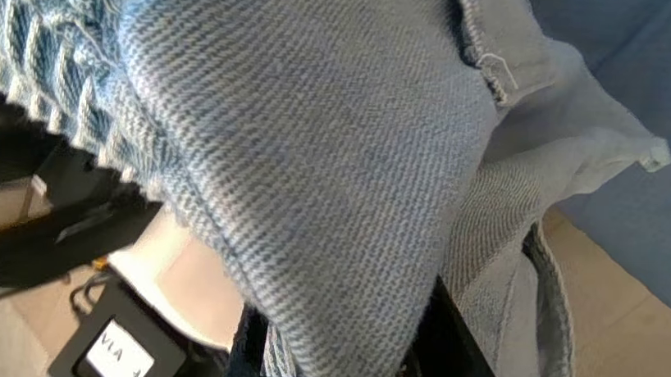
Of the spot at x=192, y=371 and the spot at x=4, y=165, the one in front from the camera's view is the spot at x=4, y=165.
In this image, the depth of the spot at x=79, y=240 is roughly 11.0 inches.
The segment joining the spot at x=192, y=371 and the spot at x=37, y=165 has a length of 11.1 inches.
